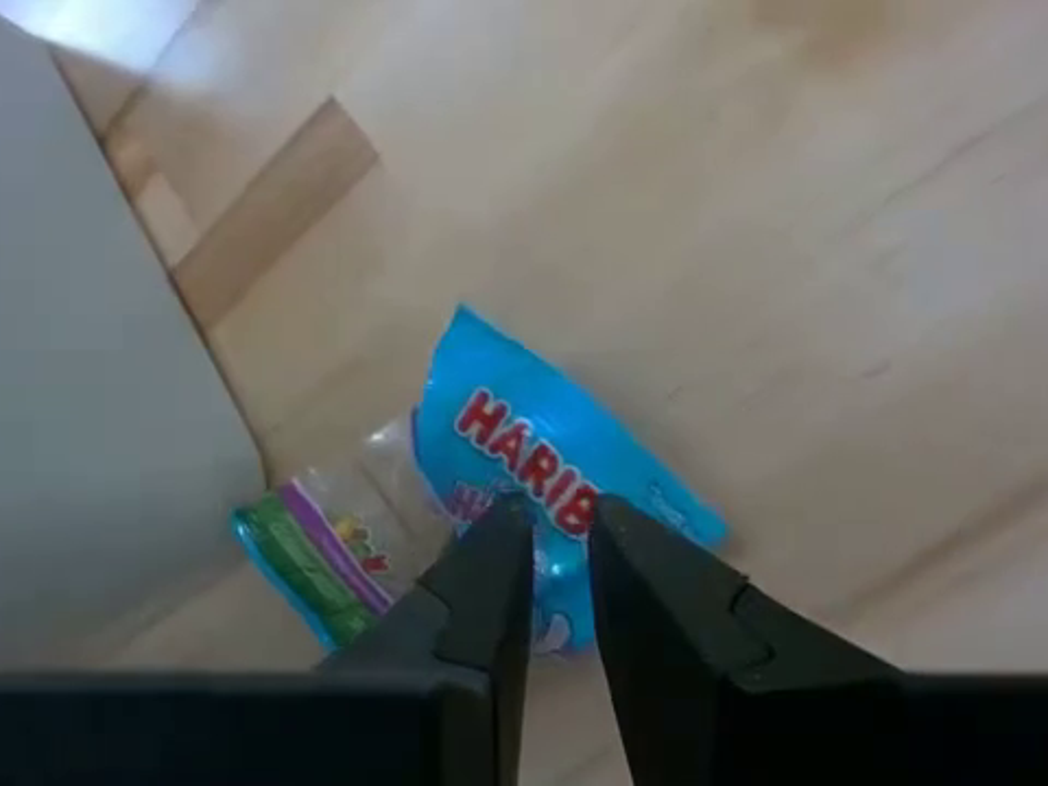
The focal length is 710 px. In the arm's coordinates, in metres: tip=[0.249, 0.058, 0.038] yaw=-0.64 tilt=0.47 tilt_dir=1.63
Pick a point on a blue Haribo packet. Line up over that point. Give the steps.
Blue Haribo packet: pixel (553, 446)
Going straight down, the gripper lands at: (610, 487)
Error right in the picture ~ -0.009 m
Error up in the picture ~ 0.010 m
Picture right, in the arm's axes = (cos(yaw), sin(yaw)) = (cos(-0.64), sin(-0.64)) = (0.802, -0.597)
Picture up, in the arm's axes = (-sin(yaw), cos(yaw)) = (0.597, 0.802)
Move = error right * picture right + error up * picture up = -0.009 * (0.802, -0.597) + 0.010 * (0.597, 0.802) = (-0.001, 0.013) m
Target = tip + move = (0.249, 0.058) + (-0.001, 0.013) = (0.248, 0.071) m
Distance to move = sqrt((-0.001)**2 + 0.013**2) = 0.013 m
Already lined up (within 0.02 m)? 0.013 < 0.02, so yes
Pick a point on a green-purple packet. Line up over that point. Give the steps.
Green-purple packet: pixel (311, 544)
Going straight down, the gripper lands at: (610, 487)
Error right in the picture ~ -0.065 m
Error up in the picture ~ -0.013 m
Picture right, in the arm's axes = (cos(yaw), sin(yaw)) = (cos(-0.64), sin(-0.64)) = (0.802, -0.597)
Picture up, in the arm's axes = (-sin(yaw), cos(yaw)) = (0.597, 0.802)
Move = error right * picture right + error up * picture up = -0.065 * (0.802, -0.597) + (-0.013) * (0.597, 0.802) = (-0.060, 0.028) m
Target = tip + move = (0.249, 0.058) + (-0.060, 0.028) = (0.189, 0.086) m
Distance to move = sqrt((-0.060)**2 + 0.028**2) = 0.066 m
Already lined up (within 0.02 m)? 0.066 >= 0.02, so no
